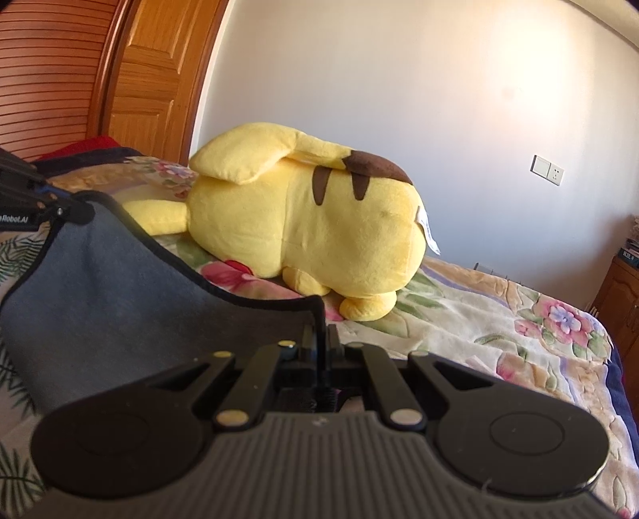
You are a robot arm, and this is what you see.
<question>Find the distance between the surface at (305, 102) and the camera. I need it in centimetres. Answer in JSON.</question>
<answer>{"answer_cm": 133}</answer>
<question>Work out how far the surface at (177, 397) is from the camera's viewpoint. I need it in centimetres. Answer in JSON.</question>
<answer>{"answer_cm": 6}</answer>
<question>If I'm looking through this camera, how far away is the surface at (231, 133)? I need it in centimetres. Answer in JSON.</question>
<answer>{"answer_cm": 40}</answer>
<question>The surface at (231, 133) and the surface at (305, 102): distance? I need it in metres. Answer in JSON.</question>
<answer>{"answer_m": 1.12}</answer>
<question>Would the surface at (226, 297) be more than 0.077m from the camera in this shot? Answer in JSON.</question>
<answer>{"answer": true}</answer>
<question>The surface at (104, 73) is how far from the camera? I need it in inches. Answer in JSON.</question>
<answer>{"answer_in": 21}</answer>
